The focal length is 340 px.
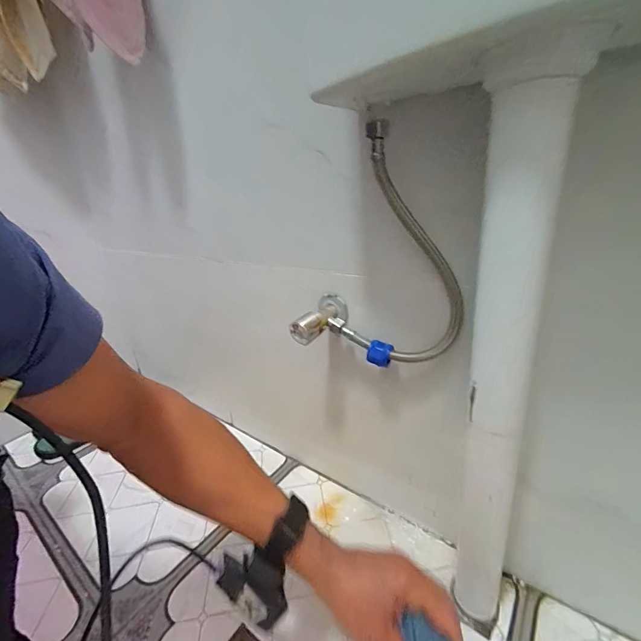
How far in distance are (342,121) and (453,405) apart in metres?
0.342

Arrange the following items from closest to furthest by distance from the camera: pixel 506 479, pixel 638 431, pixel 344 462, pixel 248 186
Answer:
pixel 638 431
pixel 506 479
pixel 248 186
pixel 344 462

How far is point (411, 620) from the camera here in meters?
0.295

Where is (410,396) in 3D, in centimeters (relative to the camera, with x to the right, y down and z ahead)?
(12.2, 10.3, 45.7)

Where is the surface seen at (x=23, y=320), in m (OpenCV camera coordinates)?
(-0.161, 0.000, 0.184)

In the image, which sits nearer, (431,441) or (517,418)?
(517,418)

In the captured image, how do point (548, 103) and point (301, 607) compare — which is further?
point (301, 607)

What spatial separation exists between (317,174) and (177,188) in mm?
311

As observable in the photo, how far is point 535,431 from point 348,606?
0.945ft

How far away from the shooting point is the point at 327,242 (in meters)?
0.493

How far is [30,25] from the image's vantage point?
534 mm

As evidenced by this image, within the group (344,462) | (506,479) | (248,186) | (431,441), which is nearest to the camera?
(506,479)

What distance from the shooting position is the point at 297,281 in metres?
0.507

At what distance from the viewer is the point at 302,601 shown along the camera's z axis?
44.1cm

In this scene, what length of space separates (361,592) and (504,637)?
24.2 cm

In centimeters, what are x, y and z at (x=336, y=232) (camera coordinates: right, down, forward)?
(2.2, -12.1, 46.7)

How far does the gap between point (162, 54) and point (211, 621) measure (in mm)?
792

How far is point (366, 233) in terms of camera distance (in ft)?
1.355

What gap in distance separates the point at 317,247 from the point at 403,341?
0.198m

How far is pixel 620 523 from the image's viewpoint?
1.193ft

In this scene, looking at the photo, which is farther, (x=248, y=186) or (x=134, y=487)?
(x=134, y=487)

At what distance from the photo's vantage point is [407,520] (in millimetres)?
526

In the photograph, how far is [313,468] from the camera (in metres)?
0.638
